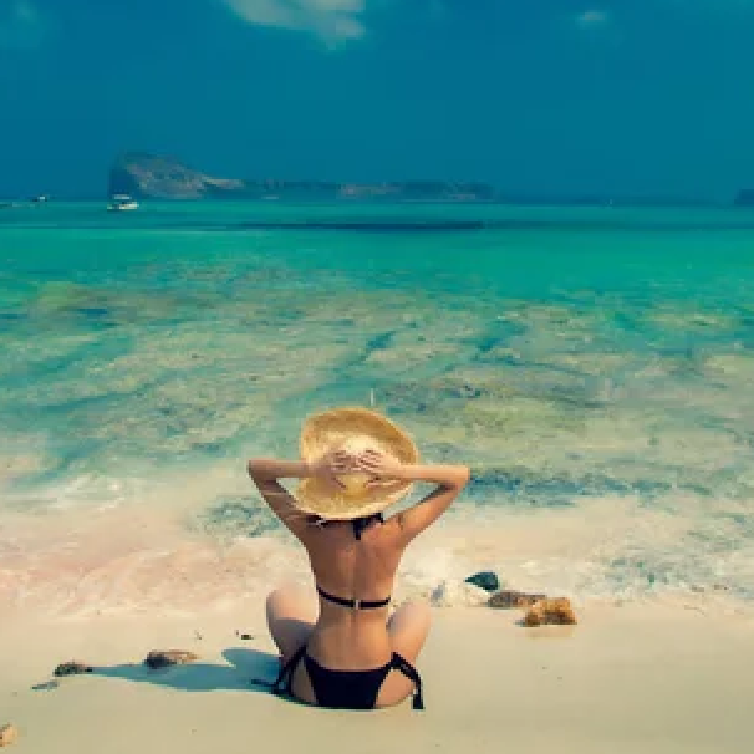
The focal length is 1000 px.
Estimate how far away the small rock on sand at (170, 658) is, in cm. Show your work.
Opposite edges: (142, 661), (196, 655)
Physical span: about 37.4 cm
Span in the image = sqrt((196 - 142)^2 + (661 - 655)^2) = 54 px
Distance = focal length * physical span / span in the image = 1000 * 37.4 / 54 = 692.6 cm
